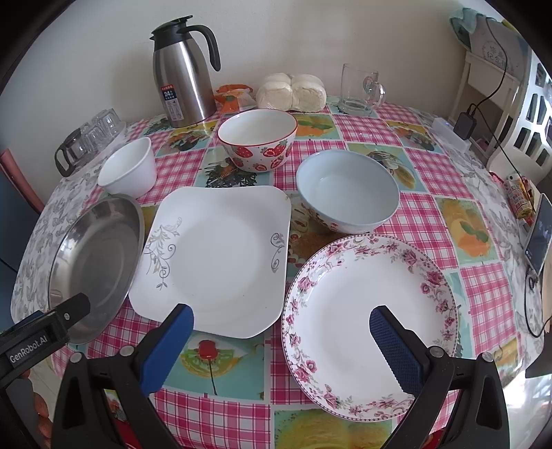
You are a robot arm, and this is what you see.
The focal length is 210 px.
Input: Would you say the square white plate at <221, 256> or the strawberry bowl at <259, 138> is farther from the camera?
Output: strawberry bowl
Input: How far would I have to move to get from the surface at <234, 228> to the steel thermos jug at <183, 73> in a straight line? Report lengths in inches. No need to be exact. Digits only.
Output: 15
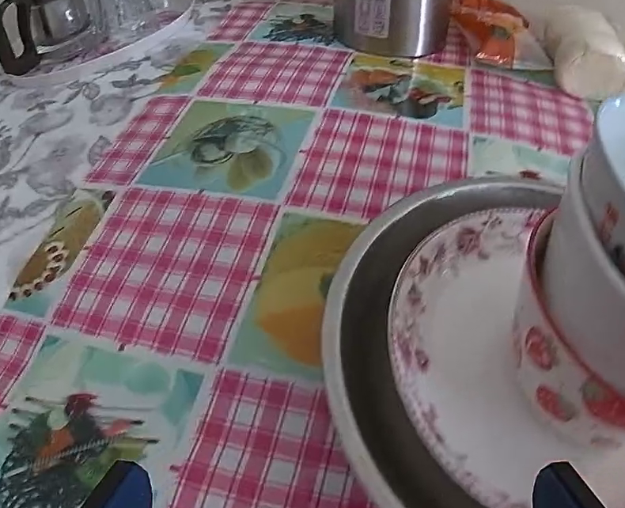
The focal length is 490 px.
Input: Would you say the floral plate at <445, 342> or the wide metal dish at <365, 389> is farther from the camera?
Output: floral plate
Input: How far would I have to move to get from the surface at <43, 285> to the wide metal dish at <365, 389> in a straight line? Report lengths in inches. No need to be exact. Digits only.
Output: 9
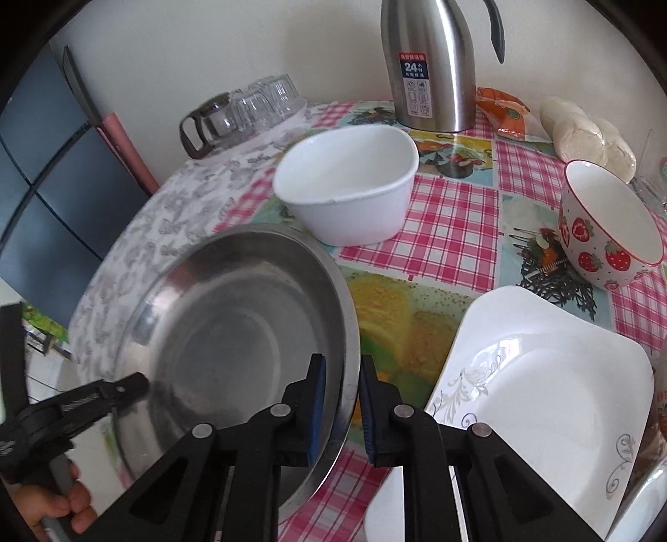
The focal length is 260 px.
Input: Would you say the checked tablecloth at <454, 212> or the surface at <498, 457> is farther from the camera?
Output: checked tablecloth at <454, 212>
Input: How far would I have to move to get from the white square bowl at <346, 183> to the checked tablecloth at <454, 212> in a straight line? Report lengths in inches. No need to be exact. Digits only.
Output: 4
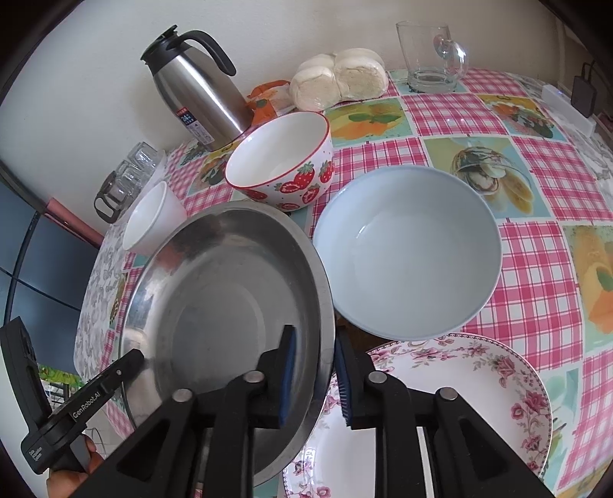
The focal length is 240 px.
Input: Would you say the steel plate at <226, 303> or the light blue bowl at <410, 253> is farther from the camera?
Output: steel plate
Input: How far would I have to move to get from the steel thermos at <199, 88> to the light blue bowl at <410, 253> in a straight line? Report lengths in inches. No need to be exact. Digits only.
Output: 16
